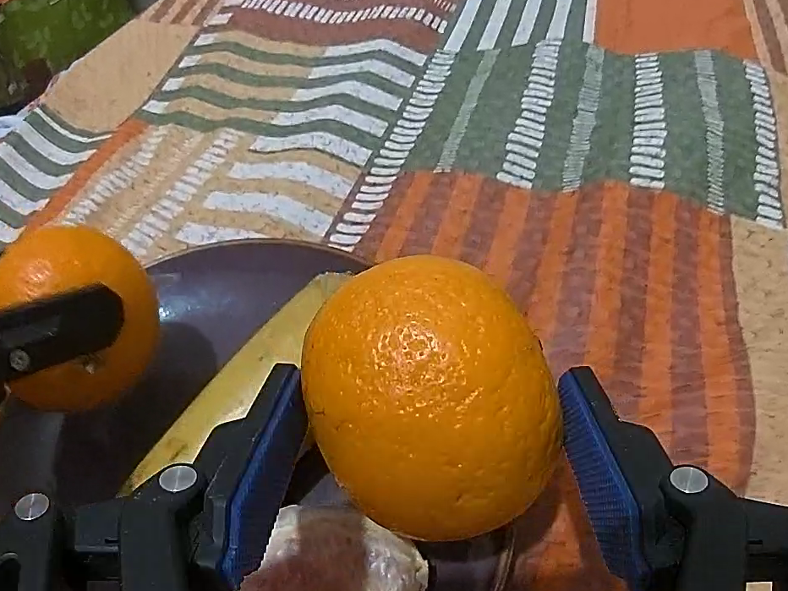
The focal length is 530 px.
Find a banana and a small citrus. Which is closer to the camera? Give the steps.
Banana: pixel (230, 393), depth ≈ 13.7 cm
Small citrus: pixel (427, 378), depth ≈ 9.4 cm
Compare the depths: 9.4 < 13.7
Closer: small citrus
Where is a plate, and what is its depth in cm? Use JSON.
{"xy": [216, 294], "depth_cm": 19.3}
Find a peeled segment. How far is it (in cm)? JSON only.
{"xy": [338, 580], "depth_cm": 11.7}
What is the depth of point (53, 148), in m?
0.303
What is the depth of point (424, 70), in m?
0.320
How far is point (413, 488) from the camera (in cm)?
9.1
